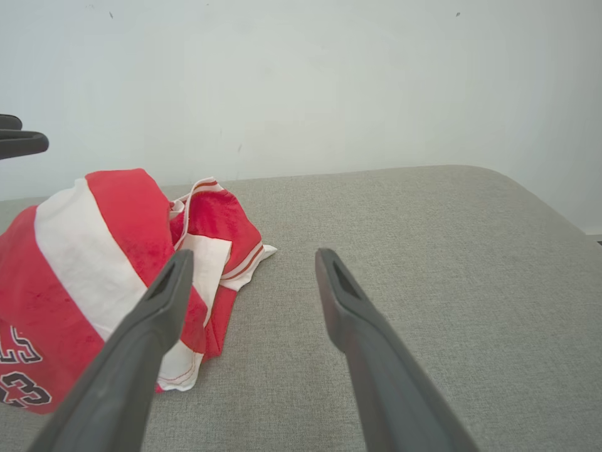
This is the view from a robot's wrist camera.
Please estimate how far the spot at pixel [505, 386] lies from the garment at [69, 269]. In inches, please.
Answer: About 11.8 inches
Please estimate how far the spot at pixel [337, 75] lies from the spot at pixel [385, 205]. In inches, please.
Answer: About 11.0 inches
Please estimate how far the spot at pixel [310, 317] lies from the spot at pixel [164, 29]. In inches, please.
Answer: About 19.9 inches
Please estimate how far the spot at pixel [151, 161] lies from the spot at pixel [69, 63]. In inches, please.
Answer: About 8.5 inches
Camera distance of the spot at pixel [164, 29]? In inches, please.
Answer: About 18.6 inches
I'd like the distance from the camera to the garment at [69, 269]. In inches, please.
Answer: About 6.2 inches
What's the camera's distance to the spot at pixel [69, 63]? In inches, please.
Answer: About 18.9 inches
